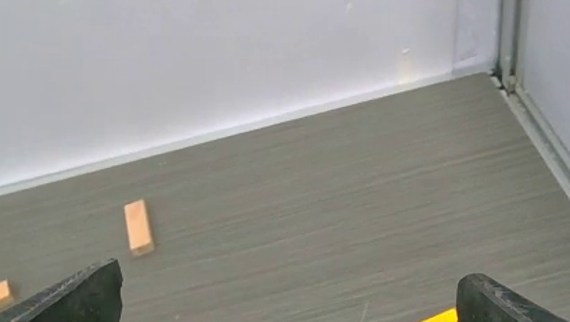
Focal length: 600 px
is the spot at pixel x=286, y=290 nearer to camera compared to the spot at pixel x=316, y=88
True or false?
True.
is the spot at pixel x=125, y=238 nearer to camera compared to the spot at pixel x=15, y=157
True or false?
True.
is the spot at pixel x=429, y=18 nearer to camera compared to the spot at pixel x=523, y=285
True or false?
False.
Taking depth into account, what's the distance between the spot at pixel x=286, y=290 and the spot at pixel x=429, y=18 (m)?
0.395
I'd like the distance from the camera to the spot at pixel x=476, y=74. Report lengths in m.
0.794
